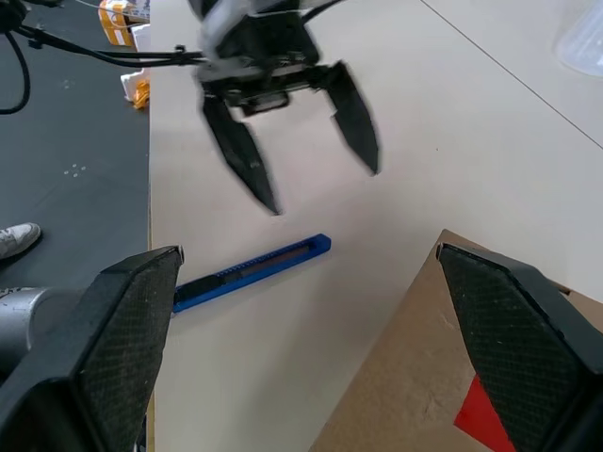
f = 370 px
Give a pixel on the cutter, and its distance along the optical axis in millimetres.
<252, 271>, 237 mm
